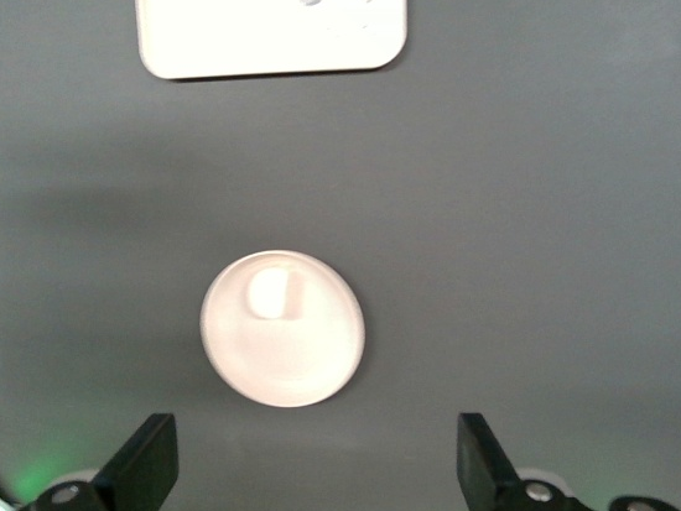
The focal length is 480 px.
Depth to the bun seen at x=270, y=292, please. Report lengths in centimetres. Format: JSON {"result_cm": 54.9}
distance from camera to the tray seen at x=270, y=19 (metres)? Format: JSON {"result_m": 0.538}
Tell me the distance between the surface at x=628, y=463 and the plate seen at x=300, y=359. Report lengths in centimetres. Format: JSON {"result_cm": 41.5}
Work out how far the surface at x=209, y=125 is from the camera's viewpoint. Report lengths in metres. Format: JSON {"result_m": 0.571}
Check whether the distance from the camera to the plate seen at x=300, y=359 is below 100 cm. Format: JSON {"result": true}
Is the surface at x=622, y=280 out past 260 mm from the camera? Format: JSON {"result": true}
